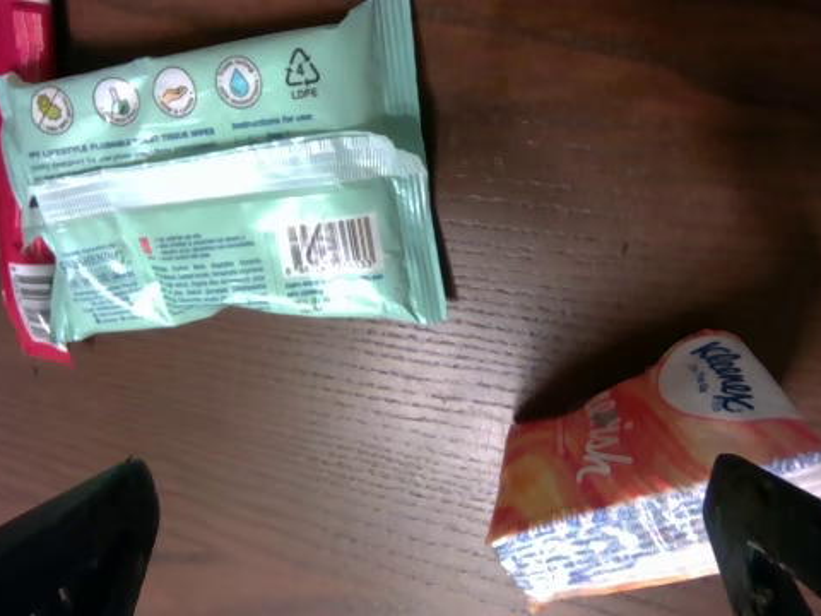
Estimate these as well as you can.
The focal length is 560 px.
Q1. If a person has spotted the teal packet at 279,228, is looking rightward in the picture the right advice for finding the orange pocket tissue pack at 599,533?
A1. Yes

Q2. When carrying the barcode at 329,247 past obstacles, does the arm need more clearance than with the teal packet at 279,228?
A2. No

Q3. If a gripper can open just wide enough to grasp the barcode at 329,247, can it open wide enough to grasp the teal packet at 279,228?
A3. No

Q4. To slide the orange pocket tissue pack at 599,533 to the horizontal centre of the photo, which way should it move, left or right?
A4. Left

